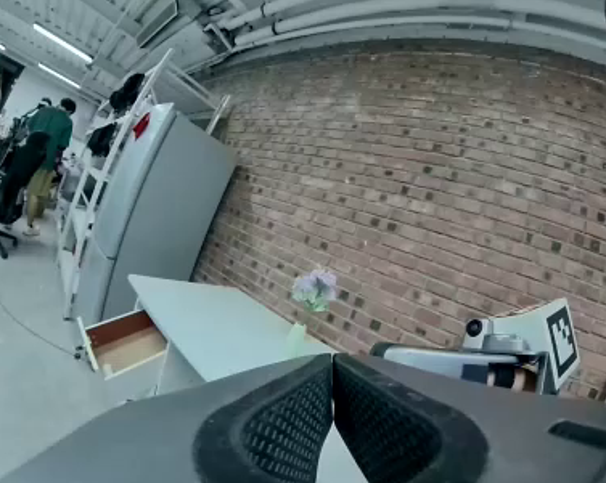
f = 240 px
what depth is the grey refrigerator at
(Unit: metres) No need to be exact. Digits only. Answer: 1.3
depth from camera for point x=526, y=111
(Unit: metres) No need to be exact. Digits only. Answer: 0.8
What is the distance between the camera and point x=204, y=284? (Unit: metres) No need to be exact. Digits only. Answer: 1.2
